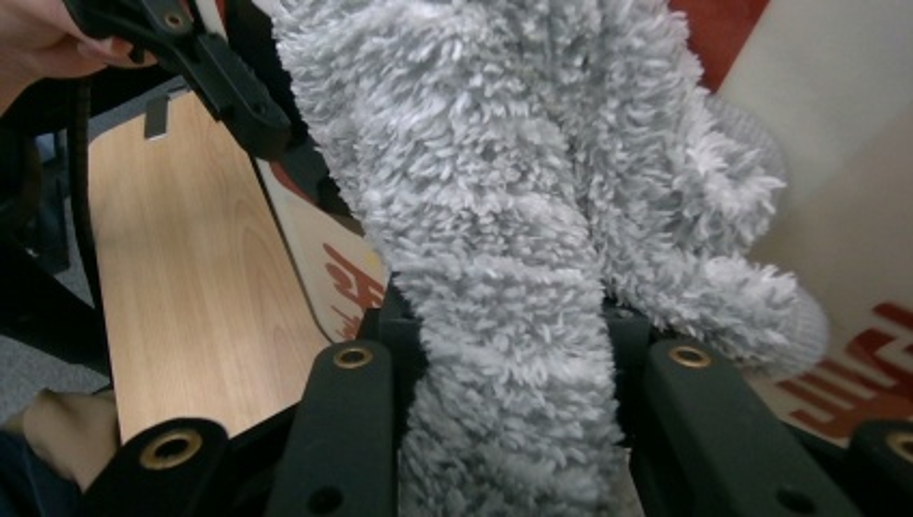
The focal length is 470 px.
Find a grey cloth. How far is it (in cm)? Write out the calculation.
Pixel: (507, 235)
Edges: (392, 271), (769, 171)
Size in pixels = √((769 − 392)² + (271 − 171)²) = 390 px
Actual size ≈ 6.3 cm
Depth = focal length × actual size / size in pixels = 470 × 6.3 / 390 = 7.6 cm
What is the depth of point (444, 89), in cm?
7.1
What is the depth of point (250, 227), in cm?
37.1
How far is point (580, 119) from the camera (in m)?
0.075
